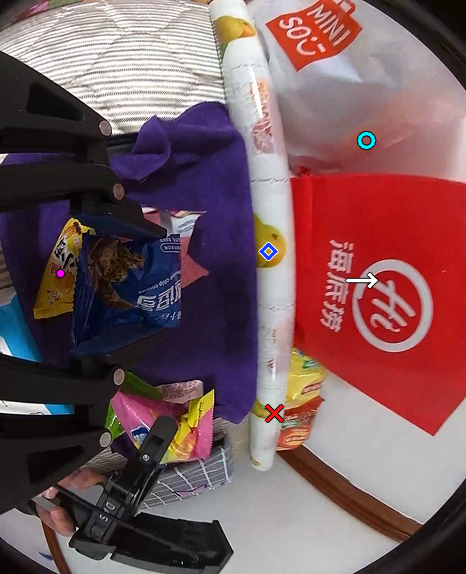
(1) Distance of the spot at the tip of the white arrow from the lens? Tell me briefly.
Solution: Its depth is about 15.9 cm.
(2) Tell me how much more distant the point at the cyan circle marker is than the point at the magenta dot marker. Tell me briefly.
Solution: Depth difference is 2.1 cm.
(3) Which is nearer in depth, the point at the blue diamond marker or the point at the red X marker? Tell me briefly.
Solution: The point at the blue diamond marker, it seems.
